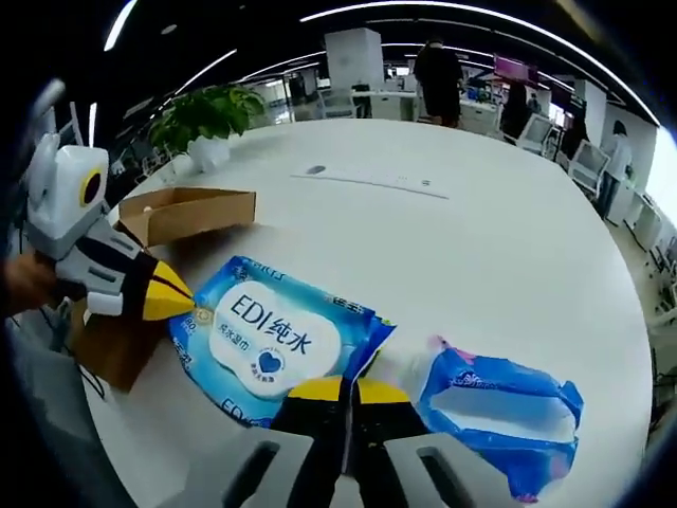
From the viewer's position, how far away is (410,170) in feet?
1.24

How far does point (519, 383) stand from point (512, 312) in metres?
0.12

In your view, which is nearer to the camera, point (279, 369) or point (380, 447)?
point (380, 447)

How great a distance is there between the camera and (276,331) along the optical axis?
0.15 metres

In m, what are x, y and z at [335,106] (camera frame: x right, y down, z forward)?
(-0.174, -2.339, 2.518)

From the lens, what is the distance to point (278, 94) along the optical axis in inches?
166.96

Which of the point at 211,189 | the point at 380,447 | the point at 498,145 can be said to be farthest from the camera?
the point at 498,145

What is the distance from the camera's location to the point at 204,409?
13.6cm

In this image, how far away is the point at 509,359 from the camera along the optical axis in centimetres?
14.1

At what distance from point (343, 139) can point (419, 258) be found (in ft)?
1.67

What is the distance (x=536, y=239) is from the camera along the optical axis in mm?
230

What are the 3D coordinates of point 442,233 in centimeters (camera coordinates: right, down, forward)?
(11.4, -4.7, 25.0)

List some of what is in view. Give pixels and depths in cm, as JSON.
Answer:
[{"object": "box", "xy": [186, 214], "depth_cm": 18.3}, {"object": "potted plant", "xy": [207, 119], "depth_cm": 43.4}]

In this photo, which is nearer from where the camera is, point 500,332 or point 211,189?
point 500,332

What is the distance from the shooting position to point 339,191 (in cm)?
34.1

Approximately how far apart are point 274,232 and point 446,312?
0.23m

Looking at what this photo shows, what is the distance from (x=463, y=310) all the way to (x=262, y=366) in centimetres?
17.0

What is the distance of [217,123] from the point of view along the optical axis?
18.04 inches
